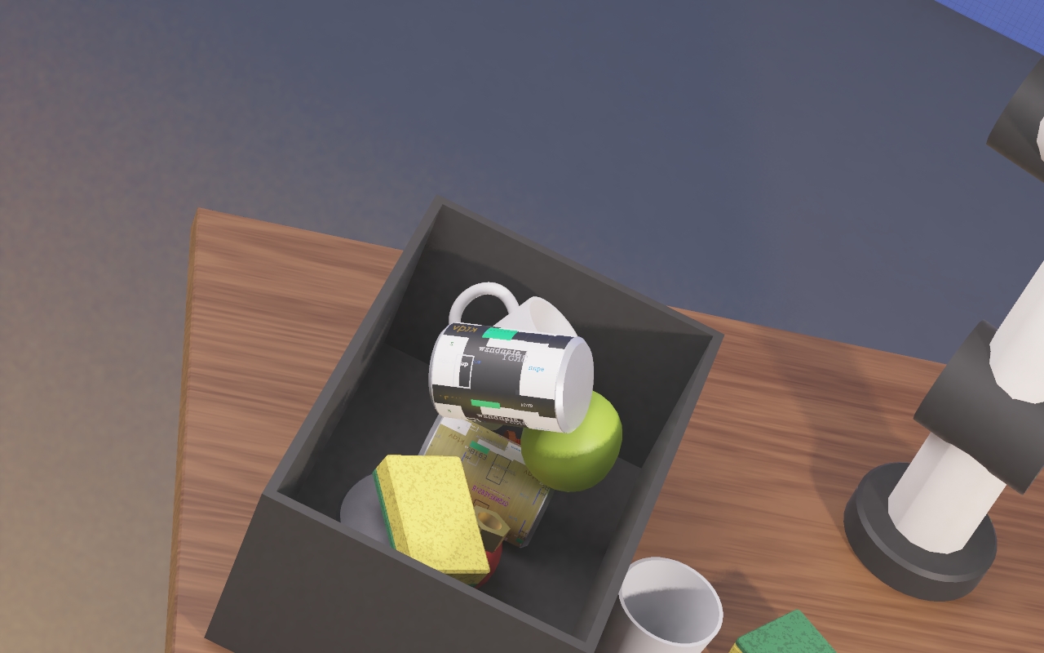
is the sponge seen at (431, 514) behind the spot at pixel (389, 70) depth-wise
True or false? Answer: False.
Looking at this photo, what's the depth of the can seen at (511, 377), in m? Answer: Around 2.02 m.
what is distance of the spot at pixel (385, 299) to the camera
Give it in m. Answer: Around 2.08 m.
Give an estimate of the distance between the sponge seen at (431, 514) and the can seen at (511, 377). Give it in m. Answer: Around 0.12 m.
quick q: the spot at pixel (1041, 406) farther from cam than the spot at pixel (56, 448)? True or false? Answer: False.
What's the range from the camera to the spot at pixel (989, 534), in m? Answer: Around 2.32 m.
